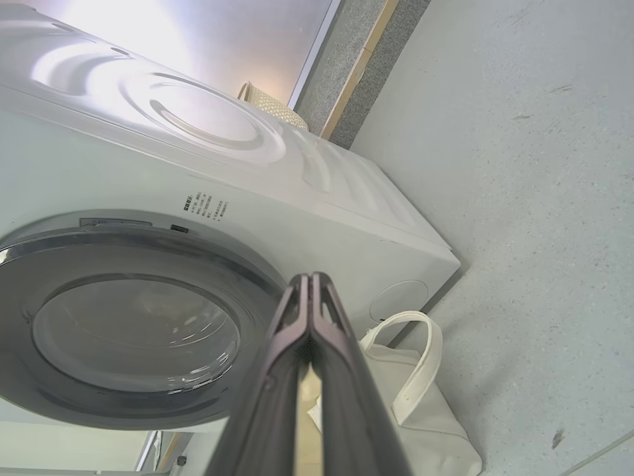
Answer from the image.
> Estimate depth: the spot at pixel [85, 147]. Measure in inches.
The spot at pixel [85, 147] sits about 12.9 inches away.
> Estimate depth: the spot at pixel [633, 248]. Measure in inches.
The spot at pixel [633, 248] sits about 15.2 inches away.
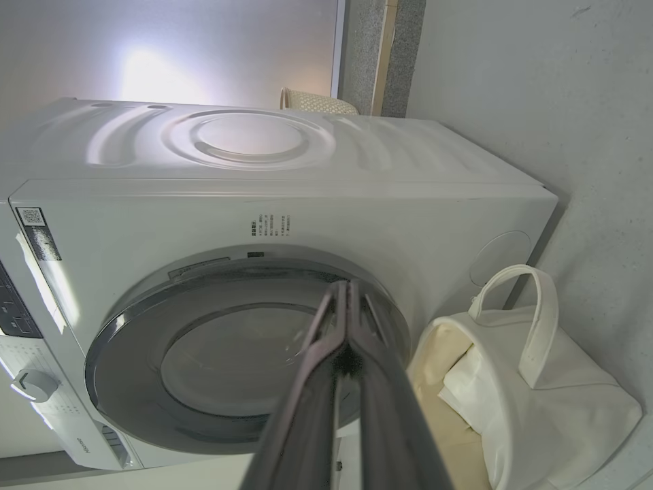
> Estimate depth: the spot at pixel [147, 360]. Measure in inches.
The spot at pixel [147, 360] sits about 19.4 inches away.
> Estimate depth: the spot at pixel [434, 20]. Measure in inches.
The spot at pixel [434, 20] sits about 35.5 inches away.
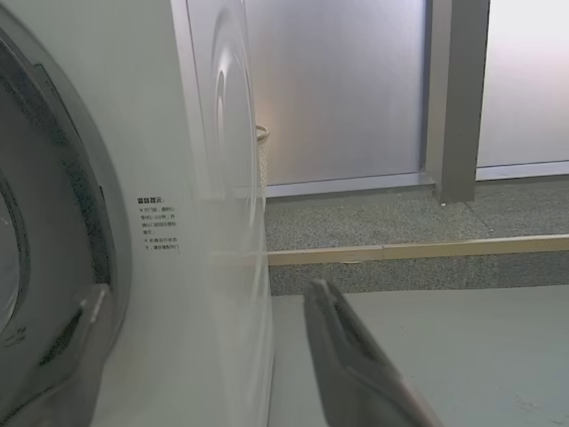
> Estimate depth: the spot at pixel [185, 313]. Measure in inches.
The spot at pixel [185, 313] sits about 17.2 inches away.
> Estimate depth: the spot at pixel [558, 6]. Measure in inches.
The spot at pixel [558, 6] sits about 48.4 inches away.
